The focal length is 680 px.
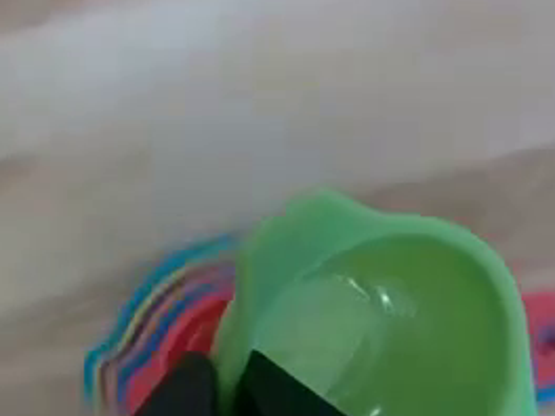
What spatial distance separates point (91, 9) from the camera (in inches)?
9.73

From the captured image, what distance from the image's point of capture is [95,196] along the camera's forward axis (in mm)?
252

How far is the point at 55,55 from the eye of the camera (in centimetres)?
24.5

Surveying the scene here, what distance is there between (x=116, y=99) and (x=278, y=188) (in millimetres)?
70

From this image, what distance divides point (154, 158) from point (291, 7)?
0.247 ft

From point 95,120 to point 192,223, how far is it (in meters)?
0.053

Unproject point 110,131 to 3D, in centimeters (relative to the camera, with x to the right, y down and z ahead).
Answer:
(-6.3, -2.9, 25.2)

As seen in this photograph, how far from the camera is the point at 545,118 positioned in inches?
11.40

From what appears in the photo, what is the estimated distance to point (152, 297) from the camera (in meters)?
0.259

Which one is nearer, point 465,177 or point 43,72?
point 43,72

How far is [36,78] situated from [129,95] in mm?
35

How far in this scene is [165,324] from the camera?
0.259 meters

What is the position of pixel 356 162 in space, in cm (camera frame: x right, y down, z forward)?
(2.9, -1.7, 27.4)

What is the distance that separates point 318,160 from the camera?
0.271 meters

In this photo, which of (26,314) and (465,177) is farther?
(465,177)

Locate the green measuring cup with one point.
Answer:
(387, 362)

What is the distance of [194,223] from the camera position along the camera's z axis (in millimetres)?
262
